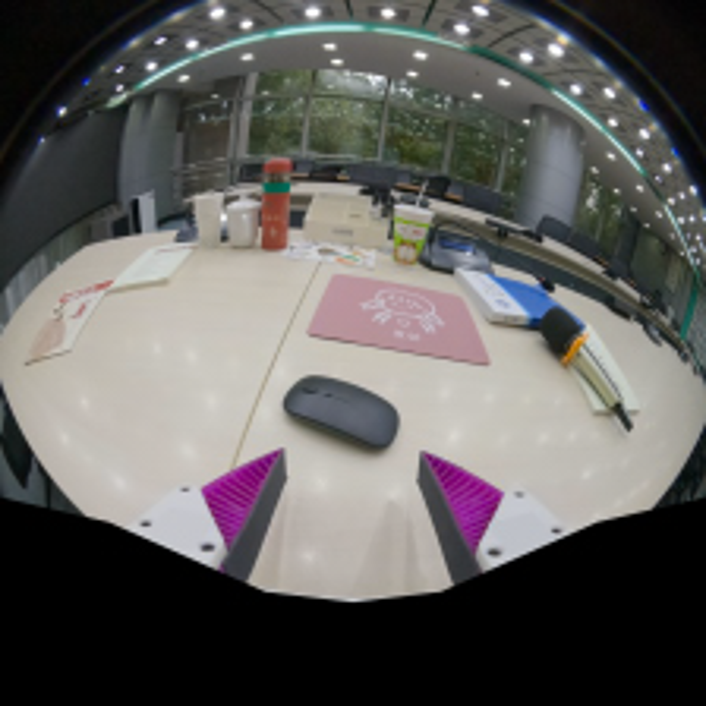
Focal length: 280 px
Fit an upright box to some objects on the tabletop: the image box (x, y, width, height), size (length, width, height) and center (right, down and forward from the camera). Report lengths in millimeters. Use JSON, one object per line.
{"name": "black computer mouse", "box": [284, 375, 116, 73], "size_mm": [104, 54, 21], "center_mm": [-9, 58, 257]}

